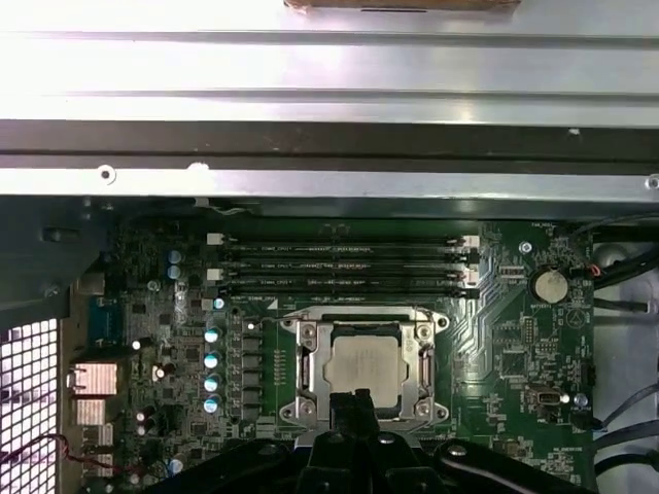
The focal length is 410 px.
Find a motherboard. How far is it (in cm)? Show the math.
Position in the image: (230, 321)
Opposite edges: (88, 353), (592, 346)
Apparent span = √((592 − 88)² + (353 − 346)²) = 504 px
Physical span ≈ 30.2 cm
Depth = focal length × physical span ÷ apparent span = 410 × 30.2 ÷ 504 = 24.6 cm
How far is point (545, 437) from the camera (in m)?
0.25
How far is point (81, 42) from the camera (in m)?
0.27
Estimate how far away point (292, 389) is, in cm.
24.8
